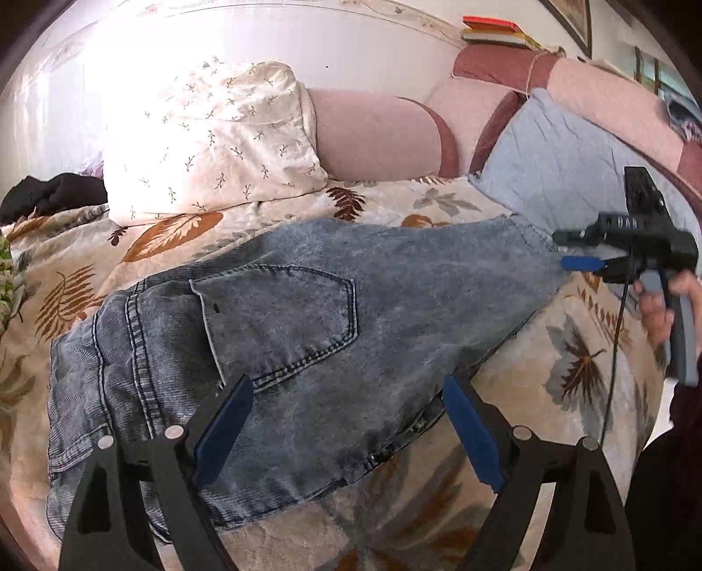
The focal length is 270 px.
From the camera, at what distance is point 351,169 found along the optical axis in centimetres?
51.4

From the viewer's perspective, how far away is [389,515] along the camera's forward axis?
11.4cm

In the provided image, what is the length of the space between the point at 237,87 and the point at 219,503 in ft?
1.821

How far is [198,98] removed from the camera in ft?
1.006

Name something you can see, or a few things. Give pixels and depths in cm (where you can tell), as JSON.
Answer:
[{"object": "black garment", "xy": [52, 197]}, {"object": "pale blue pillow", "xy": [566, 167]}, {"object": "leaf-patterned bedspread", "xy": [548, 395], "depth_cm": 17.6}, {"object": "white floral pillow", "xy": [205, 140], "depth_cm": 30.0}]

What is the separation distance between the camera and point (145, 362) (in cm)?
11.0

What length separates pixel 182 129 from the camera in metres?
0.284

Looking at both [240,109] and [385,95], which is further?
[385,95]

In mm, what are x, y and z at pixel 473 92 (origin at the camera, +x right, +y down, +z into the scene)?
(401, -659, 589)

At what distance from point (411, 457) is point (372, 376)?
5.8cm

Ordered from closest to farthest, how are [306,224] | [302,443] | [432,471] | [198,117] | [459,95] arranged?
[302,443], [432,471], [306,224], [198,117], [459,95]

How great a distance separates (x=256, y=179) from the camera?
0.366 meters

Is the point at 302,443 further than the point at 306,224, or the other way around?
the point at 306,224

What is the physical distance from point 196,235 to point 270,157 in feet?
0.525

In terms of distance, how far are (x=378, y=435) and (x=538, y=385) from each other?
0.535 feet

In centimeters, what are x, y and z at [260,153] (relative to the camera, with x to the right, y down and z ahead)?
(-12.7, -22.1, 34.5)

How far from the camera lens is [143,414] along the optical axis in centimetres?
9.6

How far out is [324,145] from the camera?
46.5 cm
